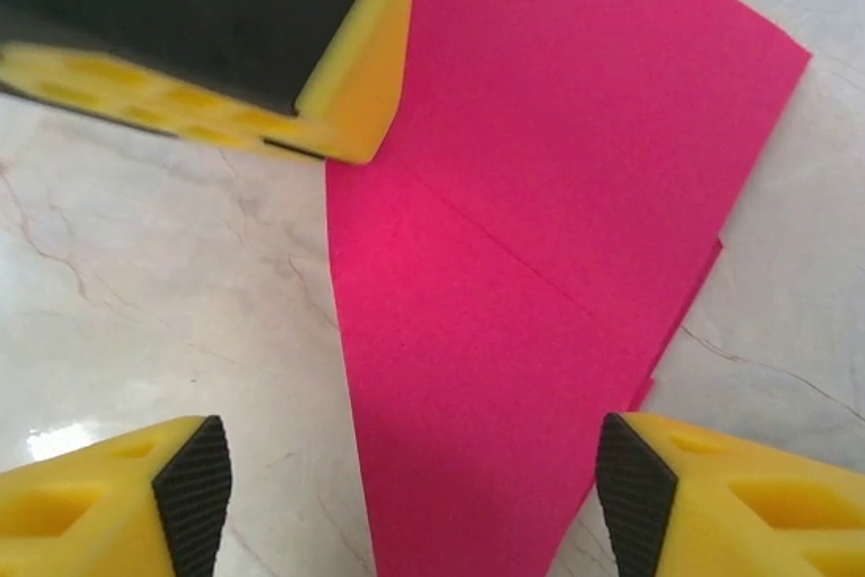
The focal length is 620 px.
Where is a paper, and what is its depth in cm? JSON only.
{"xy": [524, 252], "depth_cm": 15.1}
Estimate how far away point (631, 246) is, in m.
0.152
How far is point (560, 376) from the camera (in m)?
0.139
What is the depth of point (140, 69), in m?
0.071
